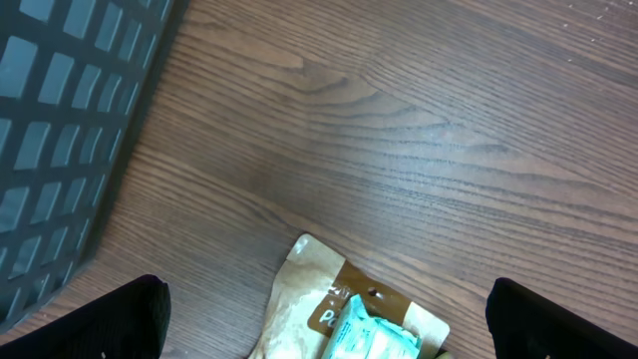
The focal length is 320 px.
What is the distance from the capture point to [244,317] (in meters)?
0.29

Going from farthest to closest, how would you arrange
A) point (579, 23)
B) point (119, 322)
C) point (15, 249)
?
point (579, 23) → point (15, 249) → point (119, 322)

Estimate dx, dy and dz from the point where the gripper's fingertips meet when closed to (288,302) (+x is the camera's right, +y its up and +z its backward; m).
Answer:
(-0.025, -0.067, -0.170)

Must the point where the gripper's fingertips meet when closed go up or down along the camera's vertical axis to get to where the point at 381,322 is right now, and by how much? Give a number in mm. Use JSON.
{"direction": "down", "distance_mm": 79}

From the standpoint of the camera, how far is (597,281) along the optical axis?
0.910 ft

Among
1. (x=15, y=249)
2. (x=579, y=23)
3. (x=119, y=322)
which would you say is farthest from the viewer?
(x=579, y=23)

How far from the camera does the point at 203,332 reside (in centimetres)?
29.2

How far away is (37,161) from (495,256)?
1.085 ft

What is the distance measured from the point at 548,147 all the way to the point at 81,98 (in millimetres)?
342

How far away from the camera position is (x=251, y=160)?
0.28 m

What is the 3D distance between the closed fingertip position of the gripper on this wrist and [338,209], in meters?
0.19

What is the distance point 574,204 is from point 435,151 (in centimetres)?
12.8

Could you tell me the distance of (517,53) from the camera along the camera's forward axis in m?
0.27

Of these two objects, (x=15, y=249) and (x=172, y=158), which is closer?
(x=15, y=249)

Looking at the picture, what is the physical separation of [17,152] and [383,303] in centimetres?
26.3

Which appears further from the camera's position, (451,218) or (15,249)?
(451,218)

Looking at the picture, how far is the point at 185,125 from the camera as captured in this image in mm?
279

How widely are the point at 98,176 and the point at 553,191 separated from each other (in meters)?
0.36

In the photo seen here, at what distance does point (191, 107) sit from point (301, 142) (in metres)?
0.10

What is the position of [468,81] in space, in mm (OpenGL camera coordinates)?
(123, 83, -270)

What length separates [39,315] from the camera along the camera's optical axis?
298 mm

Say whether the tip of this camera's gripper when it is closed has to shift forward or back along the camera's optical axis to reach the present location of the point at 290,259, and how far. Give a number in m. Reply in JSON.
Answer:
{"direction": "forward", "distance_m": 0.179}

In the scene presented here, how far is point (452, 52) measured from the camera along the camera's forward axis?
10.57 inches

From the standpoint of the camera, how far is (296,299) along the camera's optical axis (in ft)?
0.87

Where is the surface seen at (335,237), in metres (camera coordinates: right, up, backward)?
(0.013, -0.050, -0.282)

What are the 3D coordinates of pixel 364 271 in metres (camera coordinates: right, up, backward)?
(0.038, -0.080, -0.283)
